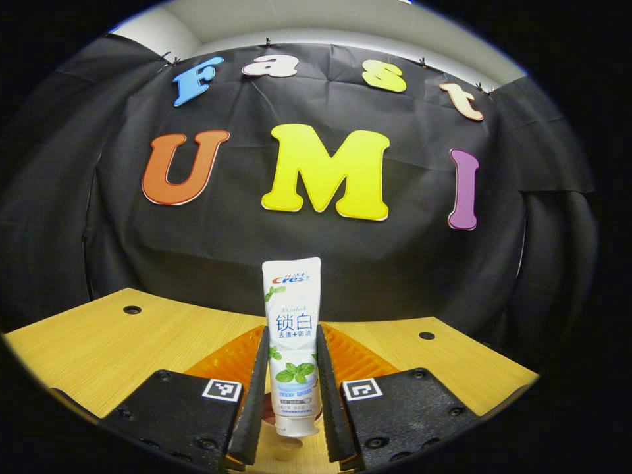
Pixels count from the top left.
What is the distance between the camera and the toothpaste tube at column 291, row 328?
12.2 centimetres

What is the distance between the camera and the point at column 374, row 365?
8.3 centimetres

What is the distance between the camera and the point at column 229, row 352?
9.4 centimetres

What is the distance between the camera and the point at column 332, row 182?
50.6 centimetres

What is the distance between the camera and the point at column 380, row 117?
52.7 centimetres

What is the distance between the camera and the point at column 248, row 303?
49.1 centimetres

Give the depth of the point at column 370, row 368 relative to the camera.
8.0 centimetres

